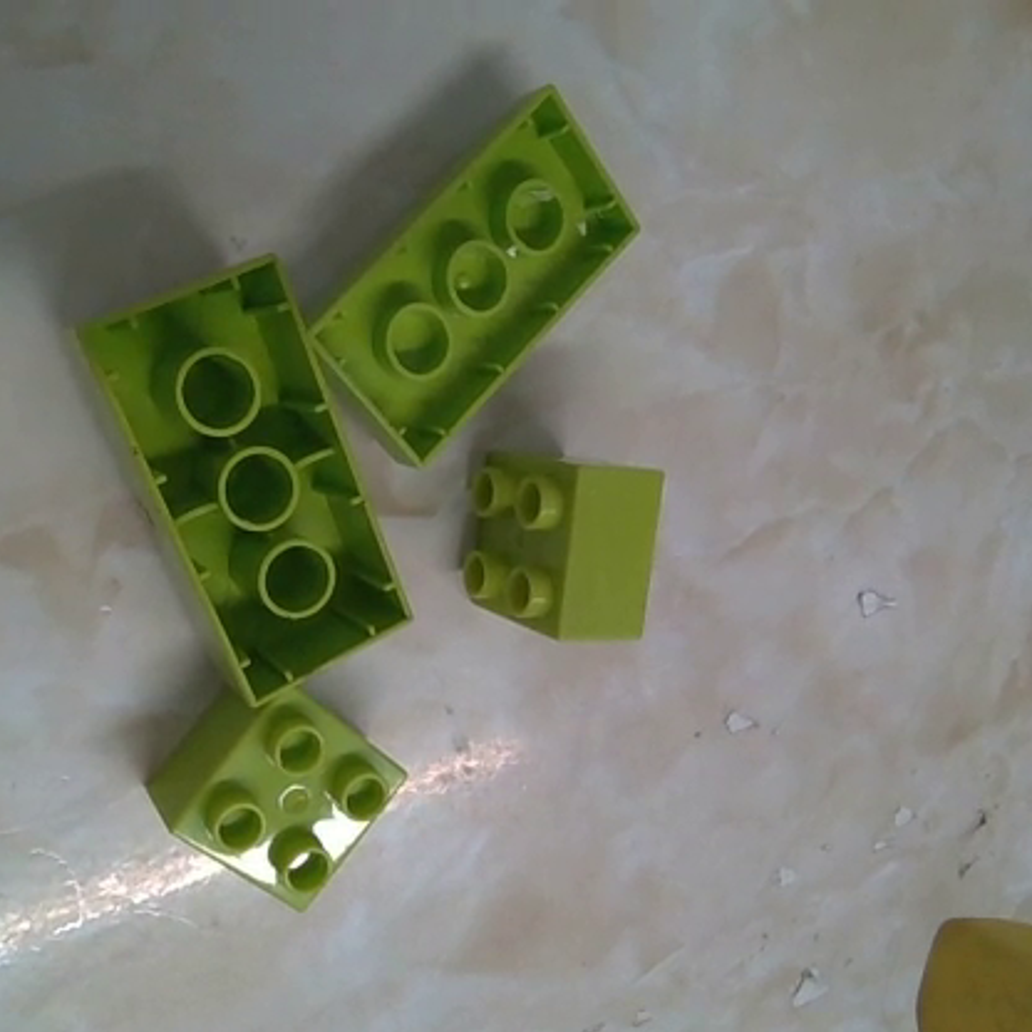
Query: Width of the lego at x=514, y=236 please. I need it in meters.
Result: 0.030
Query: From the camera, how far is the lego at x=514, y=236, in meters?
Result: 0.172
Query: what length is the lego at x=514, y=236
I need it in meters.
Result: 0.062
